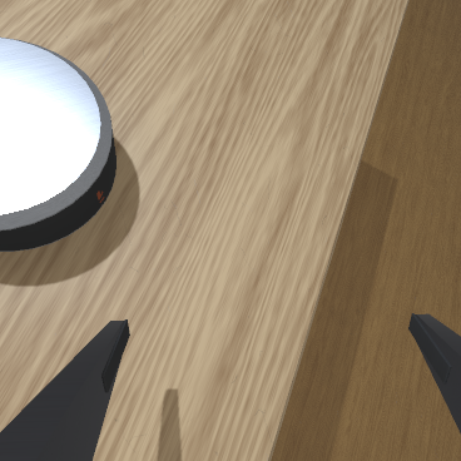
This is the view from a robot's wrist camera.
* **the surface at [317, 88] ahead of fingertips along the tool axis:** 0.155 m
* **fingers-to-surface at [317, 88] vertical offset, tool frame:** Up by 0.059 m
* **lateral correction for the surface at [44, 226]:** Left by 0.083 m
* **the surface at [44, 226] vertical misalignment, end effector frame:** Up by 0.017 m
